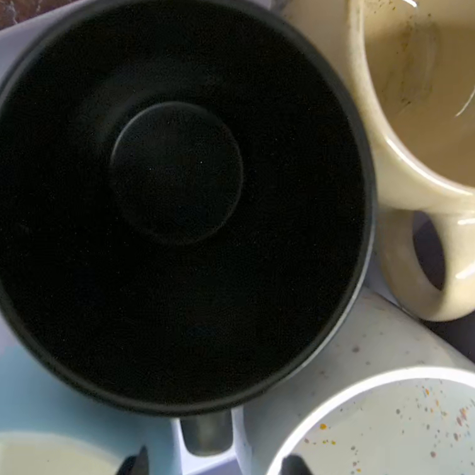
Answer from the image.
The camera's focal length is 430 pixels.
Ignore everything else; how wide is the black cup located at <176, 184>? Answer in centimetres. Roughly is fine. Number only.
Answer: 9
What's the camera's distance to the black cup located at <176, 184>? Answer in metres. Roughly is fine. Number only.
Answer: 0.17
